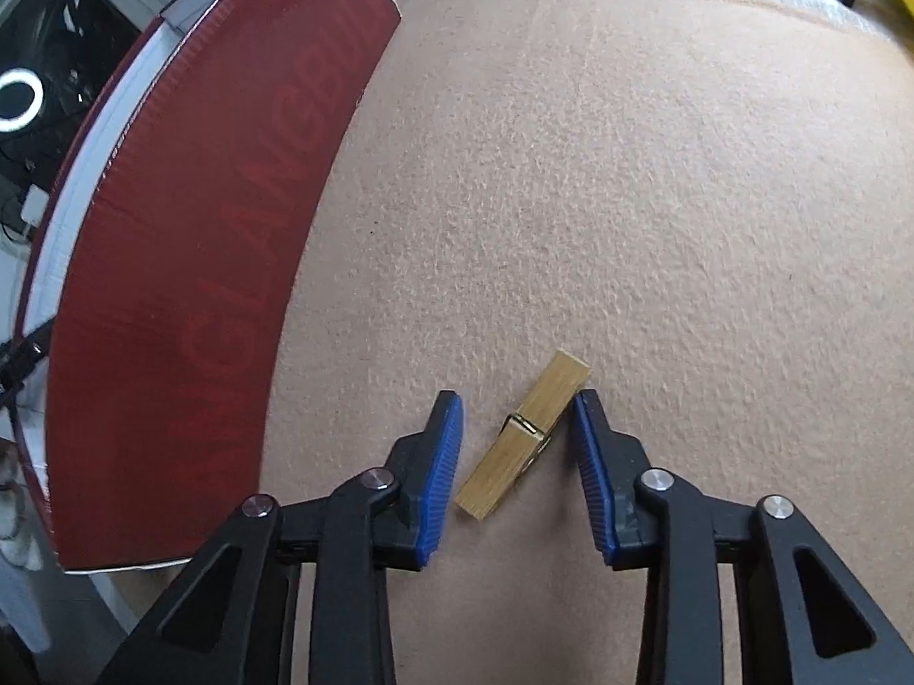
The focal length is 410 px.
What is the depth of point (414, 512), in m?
0.070
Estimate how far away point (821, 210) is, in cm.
12.6
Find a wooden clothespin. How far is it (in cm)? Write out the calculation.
Location: (526, 430)
Edges: (503, 423), (542, 448)
Size in pixels = √((542 - 503)² + (448 - 423)²) = 46 px
True size ≈ 1.4 cm
Distance from the camera = focal length · true size / size in pixels = 410 · 1.4 / 46 = 12.5 cm
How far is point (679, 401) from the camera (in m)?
0.121
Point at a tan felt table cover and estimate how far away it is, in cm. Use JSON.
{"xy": [786, 257], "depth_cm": 12.5}
